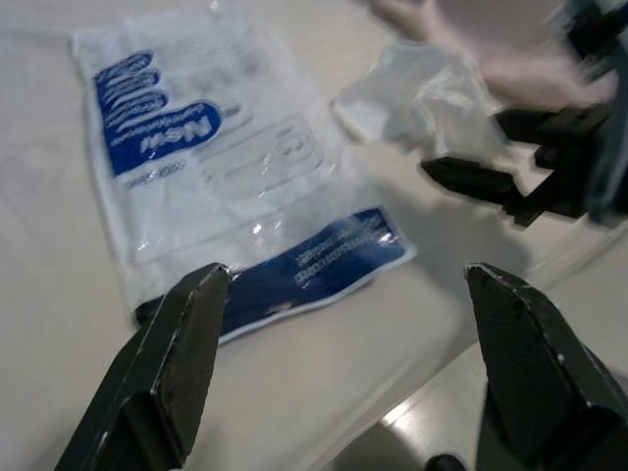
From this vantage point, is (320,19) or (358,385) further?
(320,19)

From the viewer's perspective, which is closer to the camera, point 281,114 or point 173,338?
point 173,338

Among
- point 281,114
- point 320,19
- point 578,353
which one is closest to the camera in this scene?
point 578,353

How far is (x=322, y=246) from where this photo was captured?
10.46 inches

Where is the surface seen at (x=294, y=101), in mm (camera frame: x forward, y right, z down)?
(332, -18, -111)

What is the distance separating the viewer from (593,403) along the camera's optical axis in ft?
0.21

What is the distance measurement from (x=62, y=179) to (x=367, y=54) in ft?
0.93

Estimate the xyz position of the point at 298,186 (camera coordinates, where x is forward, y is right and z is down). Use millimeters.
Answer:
(289, -12, -35)

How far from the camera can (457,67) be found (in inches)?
11.93

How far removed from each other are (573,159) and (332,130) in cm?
16.9

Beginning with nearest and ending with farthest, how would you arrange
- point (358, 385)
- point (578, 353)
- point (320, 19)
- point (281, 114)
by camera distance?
point (578, 353) < point (358, 385) < point (281, 114) < point (320, 19)

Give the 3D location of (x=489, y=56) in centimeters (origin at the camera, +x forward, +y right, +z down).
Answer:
(37.1, 16.0, -16.6)

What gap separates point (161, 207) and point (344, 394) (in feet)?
0.58

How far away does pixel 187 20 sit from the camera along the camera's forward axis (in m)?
0.39

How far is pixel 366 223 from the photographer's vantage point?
0.872 feet

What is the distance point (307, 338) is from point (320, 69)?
9.49 inches

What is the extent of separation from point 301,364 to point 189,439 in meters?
0.17

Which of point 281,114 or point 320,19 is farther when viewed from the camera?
point 320,19

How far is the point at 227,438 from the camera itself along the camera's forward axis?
22.4 centimetres

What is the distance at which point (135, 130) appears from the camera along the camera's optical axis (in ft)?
1.02

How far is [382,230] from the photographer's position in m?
0.26

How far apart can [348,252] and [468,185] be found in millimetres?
90

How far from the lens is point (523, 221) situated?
10.09 inches
